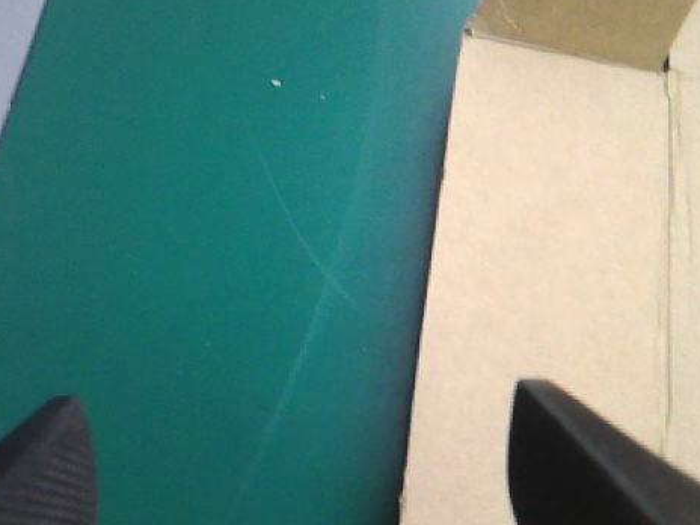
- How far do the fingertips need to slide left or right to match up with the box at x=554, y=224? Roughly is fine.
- I need to move sideways to line up with the box at x=554, y=224, and the move is 0.12 metres to the right.
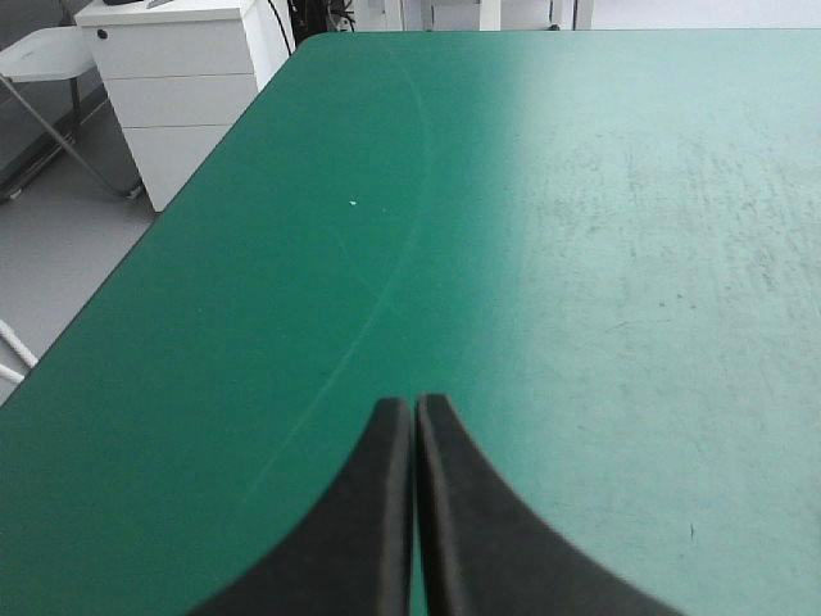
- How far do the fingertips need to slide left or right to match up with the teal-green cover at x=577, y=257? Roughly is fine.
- I need to move sideways to line up with the teal-green cover at x=577, y=257, and the move is 0.11 metres to the right.
